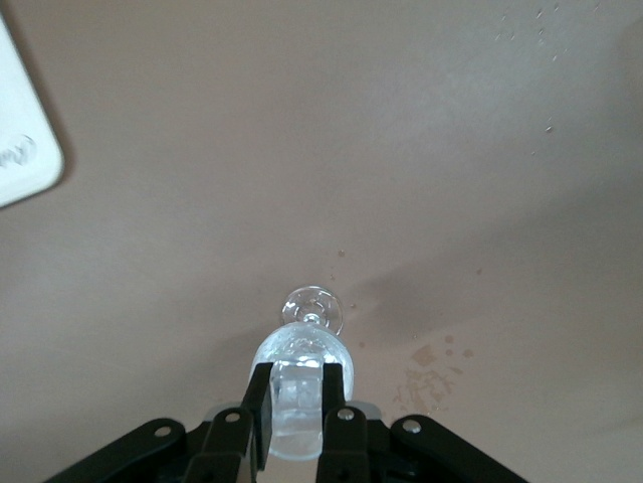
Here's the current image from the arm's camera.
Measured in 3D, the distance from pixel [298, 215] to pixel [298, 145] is 7.5 centimetres.
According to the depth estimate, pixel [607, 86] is 39.7 centimetres from the camera.
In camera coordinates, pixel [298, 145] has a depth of 41.3 centimetres.
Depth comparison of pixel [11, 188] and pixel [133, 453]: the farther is pixel [11, 188].
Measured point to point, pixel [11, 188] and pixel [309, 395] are 45.0 centimetres apart.
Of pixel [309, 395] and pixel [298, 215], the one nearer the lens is pixel [309, 395].
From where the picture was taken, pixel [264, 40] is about 40.1 centimetres away.
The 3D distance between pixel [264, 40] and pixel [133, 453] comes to 40.1 centimetres.
